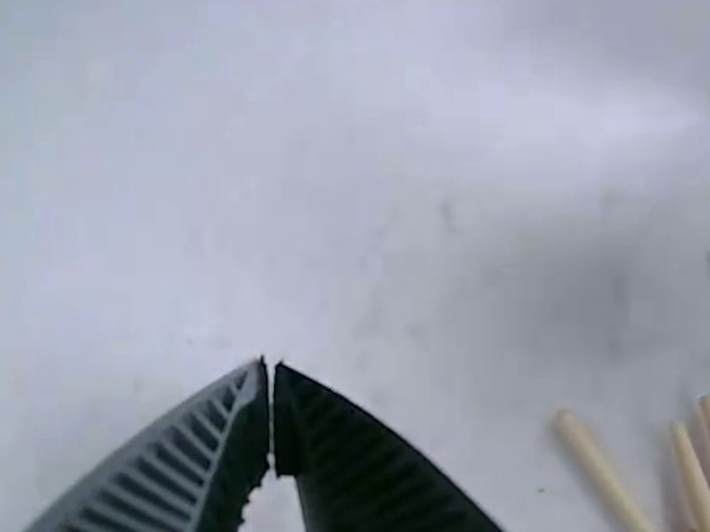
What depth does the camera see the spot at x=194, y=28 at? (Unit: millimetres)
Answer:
The camera is 329 mm from the spot at x=194, y=28.
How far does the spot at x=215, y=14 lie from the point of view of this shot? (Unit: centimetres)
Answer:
Maybe 33.2 cm.
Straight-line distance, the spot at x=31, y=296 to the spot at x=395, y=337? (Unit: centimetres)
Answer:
Somewhere around 13.9 cm.
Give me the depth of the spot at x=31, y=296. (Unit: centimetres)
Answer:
Its depth is about 25.7 cm.
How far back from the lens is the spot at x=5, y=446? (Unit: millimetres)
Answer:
It's 225 mm away.
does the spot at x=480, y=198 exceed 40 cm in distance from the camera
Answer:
No
